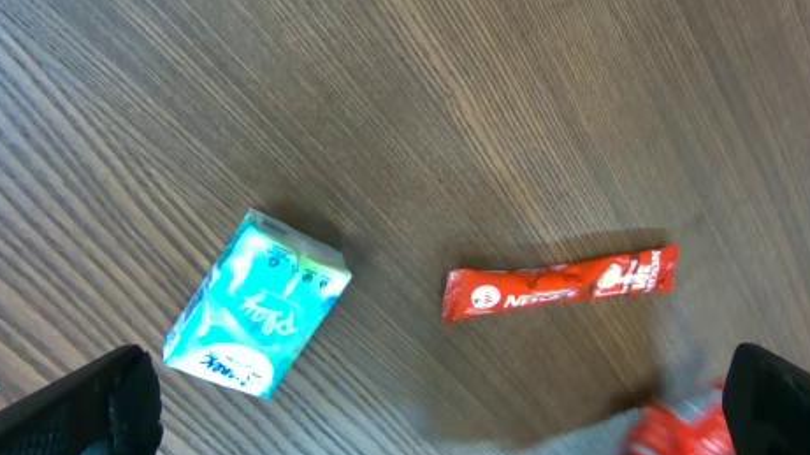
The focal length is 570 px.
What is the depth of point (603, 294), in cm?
33.6
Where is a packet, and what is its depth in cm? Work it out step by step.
Pixel: (278, 276)
Endpoints: (211, 380), (305, 236)
Span in pixels = sqrt((305 - 211)**2 + (380 - 236)**2) = 172 px
Physical span ~ 7.4 cm
Distance from the camera = focal length * physical span / span in pixels = 570 * 7.4 / 172 = 24.5 cm
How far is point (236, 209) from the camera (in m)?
0.256
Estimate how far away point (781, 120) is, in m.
0.356
